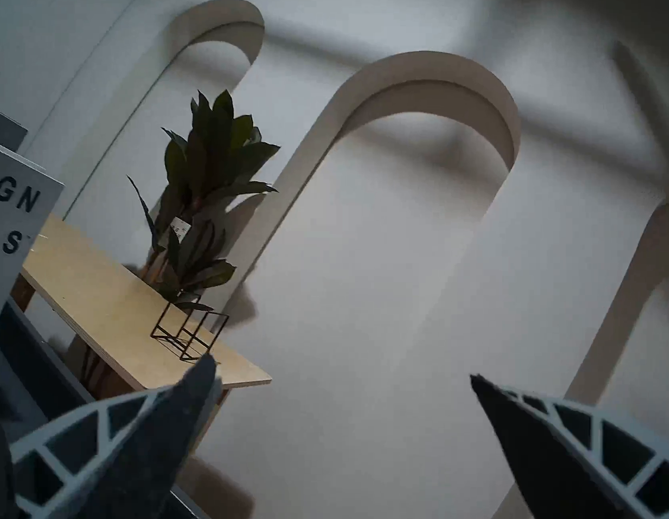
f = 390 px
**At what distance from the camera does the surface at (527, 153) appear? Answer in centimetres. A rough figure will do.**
The depth is 134 centimetres.

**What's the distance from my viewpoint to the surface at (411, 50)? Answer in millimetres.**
1601 millimetres, roughly.

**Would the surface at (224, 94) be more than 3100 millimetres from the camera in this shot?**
No.

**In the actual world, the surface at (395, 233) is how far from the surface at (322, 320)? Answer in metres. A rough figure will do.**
That's roughly 0.46 metres.

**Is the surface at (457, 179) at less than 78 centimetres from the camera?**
No.

